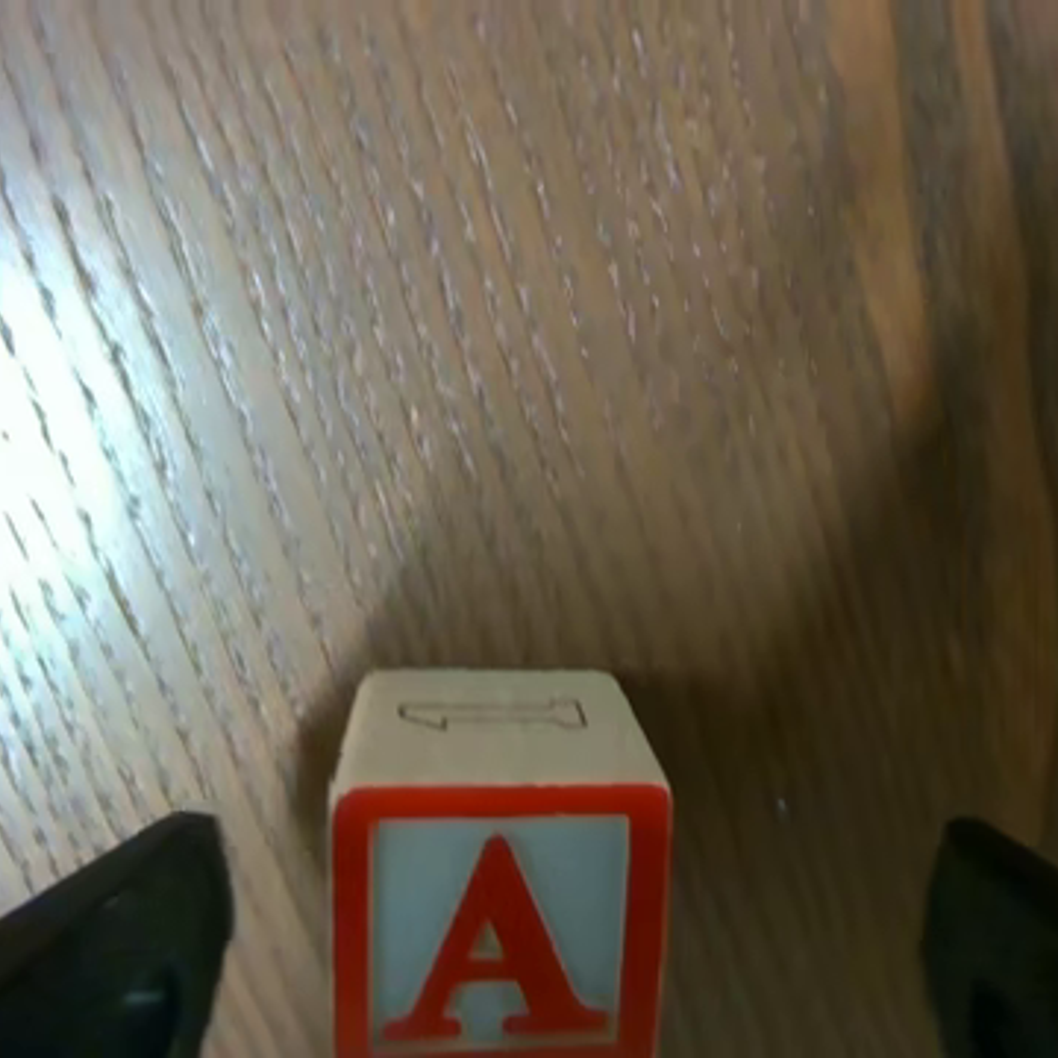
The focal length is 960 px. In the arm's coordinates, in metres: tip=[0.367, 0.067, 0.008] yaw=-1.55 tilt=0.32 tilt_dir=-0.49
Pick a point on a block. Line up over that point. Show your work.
Block: pixel (498, 780)
Spot straight below the gripper: (560, 868)
Error right in the image ≈ -0.007 m
Error up in the image ≈ 0.015 m
Image right, in the arm's axes = (cos(yaw), sin(yaw)) = (cos(-1.55), sin(-1.55)) = (0.021, -1.000)
Image up, in the arm's axes = (-sin(yaw), cos(yaw)) = (1.000, 0.021)
Move = error right × image right + error up × image up = -0.007 × (0.021, -1.000) + 0.015 × (1.000, 0.021) = (0.015, 0.007) m
New position = tip + move = (0.367, 0.067) + (0.015, 0.007) = (0.382, 0.074) m
Length of the move = √(0.015² + 0.007²) = 0.017 m
Already lined up (within 0.02 m)? 0.017 < 0.02, so yes
